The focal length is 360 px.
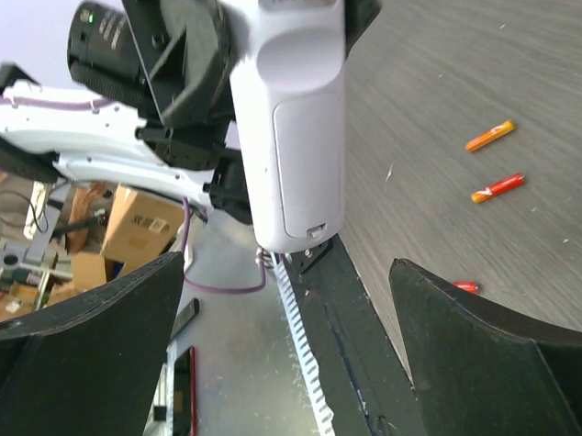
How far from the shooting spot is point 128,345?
0.328 feet

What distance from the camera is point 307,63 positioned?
12.3cm

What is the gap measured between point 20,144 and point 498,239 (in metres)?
0.49

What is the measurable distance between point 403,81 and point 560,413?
459 millimetres

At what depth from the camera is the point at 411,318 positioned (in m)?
0.12

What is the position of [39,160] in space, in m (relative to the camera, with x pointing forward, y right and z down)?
(0.418, -0.294, -0.068)

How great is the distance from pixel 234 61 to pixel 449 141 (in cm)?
31.2

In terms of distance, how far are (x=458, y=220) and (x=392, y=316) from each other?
0.11 meters

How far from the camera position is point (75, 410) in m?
0.08

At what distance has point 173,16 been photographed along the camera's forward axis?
0.15 metres

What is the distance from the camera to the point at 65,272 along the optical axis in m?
3.48

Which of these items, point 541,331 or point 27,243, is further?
point 27,243

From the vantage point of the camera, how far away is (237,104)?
13.0 cm

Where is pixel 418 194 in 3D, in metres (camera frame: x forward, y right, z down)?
(0.382, 0.135, -0.025)

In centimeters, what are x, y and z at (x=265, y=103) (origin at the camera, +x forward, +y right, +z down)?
(12.3, -0.9, -3.9)

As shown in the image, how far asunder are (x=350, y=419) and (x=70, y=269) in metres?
3.85

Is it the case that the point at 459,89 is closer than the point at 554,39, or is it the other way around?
the point at 554,39

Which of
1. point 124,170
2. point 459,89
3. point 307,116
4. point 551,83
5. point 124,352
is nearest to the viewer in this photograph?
point 124,352

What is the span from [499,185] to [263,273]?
0.36 metres

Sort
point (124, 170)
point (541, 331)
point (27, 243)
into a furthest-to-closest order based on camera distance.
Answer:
point (27, 243), point (124, 170), point (541, 331)

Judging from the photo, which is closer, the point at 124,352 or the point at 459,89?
the point at 124,352

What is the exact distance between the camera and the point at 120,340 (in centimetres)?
9.5

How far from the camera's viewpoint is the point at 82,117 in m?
0.34
